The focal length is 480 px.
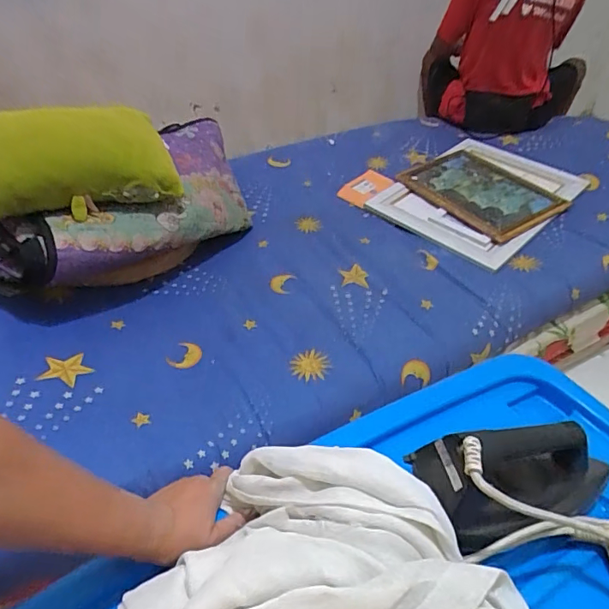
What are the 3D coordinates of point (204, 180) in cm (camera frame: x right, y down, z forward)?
(-22.2, -27.5, 105.9)

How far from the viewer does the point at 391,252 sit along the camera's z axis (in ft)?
3.602

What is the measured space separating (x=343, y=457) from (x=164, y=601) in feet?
0.630

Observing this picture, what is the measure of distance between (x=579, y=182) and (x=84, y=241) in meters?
1.209

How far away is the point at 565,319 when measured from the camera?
1.052m

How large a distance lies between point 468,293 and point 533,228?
1.005 ft

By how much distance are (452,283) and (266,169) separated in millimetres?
626

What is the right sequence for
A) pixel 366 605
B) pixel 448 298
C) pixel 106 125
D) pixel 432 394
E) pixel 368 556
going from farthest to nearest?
pixel 448 298
pixel 106 125
pixel 432 394
pixel 368 556
pixel 366 605

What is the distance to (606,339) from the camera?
123.6 cm

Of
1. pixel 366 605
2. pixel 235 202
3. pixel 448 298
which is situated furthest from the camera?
pixel 235 202

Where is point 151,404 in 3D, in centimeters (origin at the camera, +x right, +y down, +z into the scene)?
(-24.9, 16.3, 77.9)

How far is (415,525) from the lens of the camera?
0.401 metres

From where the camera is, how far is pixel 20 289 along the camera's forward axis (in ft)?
2.684

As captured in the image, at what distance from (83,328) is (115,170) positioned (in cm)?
29.6

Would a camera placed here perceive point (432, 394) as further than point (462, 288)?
No

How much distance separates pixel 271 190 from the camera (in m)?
1.280

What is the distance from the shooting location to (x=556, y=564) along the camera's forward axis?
44.8 centimetres

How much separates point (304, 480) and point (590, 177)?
3.952ft

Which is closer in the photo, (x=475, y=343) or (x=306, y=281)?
(x=475, y=343)

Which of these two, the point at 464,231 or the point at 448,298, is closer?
the point at 448,298

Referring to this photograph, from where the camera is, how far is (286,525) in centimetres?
44.2

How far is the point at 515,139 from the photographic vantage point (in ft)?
4.986

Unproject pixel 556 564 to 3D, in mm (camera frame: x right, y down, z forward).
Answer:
(236, 243, 449)
